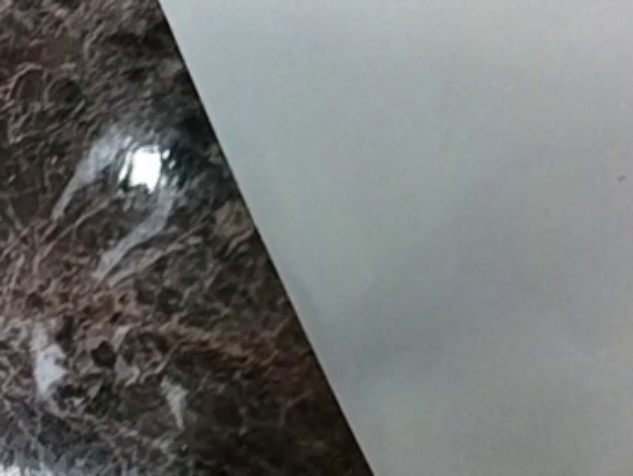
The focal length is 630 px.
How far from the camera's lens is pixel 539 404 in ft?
0.318

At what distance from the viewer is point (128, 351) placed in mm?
117

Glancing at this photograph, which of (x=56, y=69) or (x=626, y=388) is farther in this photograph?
(x=56, y=69)

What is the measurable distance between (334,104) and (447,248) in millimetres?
30

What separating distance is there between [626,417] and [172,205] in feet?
0.287

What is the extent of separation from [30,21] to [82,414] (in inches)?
3.29

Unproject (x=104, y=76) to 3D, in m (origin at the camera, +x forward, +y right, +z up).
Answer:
(0.117, -0.042, 0.031)

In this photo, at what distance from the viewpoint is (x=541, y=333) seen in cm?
9.7

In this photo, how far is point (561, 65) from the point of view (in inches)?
3.73

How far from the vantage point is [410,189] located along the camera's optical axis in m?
0.102

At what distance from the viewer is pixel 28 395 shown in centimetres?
12.4

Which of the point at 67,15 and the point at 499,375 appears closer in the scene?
the point at 499,375

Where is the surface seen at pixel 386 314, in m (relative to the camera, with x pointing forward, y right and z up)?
(0.103, 0.012, -0.013)

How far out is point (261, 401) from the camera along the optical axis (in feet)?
0.360

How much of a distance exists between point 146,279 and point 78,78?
0.043 metres

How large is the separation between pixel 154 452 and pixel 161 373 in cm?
1.7

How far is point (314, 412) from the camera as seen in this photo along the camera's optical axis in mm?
107

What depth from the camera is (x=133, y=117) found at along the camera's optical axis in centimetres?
11.5

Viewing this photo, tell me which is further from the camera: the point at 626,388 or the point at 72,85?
the point at 72,85

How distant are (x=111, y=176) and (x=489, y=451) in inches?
3.33

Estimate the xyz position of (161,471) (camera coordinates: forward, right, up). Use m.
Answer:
(0.116, -0.030, -0.045)
